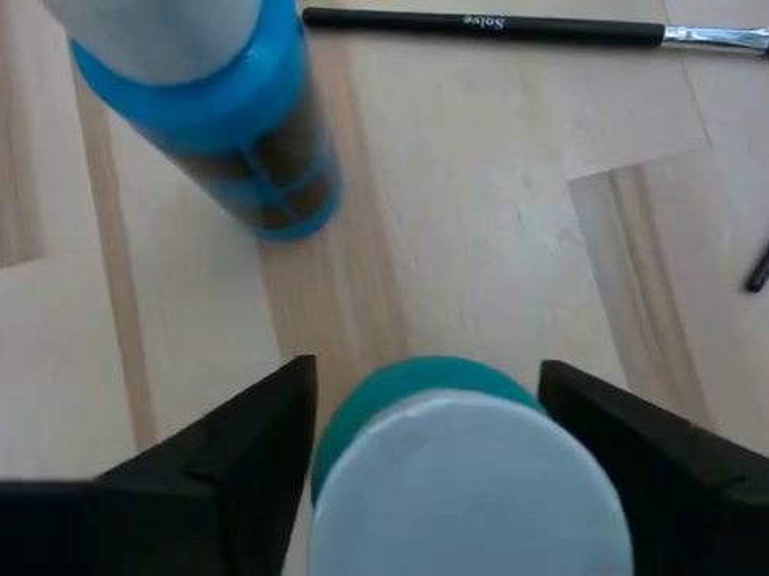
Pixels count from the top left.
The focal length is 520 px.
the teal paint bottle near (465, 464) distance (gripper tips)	0.055 m
